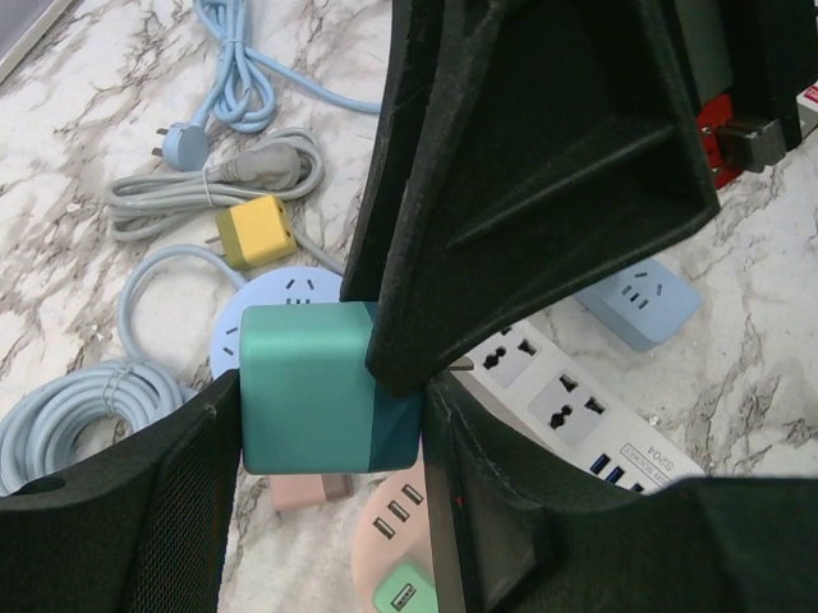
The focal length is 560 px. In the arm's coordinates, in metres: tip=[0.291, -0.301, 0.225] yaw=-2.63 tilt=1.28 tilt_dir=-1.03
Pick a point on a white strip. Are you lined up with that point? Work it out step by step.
White strip: at (569, 409)
Going straight down, the gripper lands at: (334, 382)
Error right in the image ≈ 0.109 m
Error up in the image ≈ 0.032 m, after correcting for the viewing angle (in raw pixels, the point is below the landing spot)
Image right, in the arm's axes = (cos(yaw), sin(yaw)) = (cos(-2.63), sin(-2.63)) = (-0.872, -0.490)
Image up, in the arm's axes = (-sin(yaw), cos(yaw)) = (0.490, -0.872)
Move = error right × image right + error up × image up = 0.109 × (-0.872, -0.490) + 0.032 × (0.490, -0.872) = (-0.079, -0.081) m
Goal = tip + move = (0.291, -0.301) + (-0.079, -0.081) = (0.212, -0.382) m
Length of the move = √((-0.079)² + (-0.081)²) = 0.113 m
Lined up (within 0.02 m)? 0.113 ≥ 0.02, so no
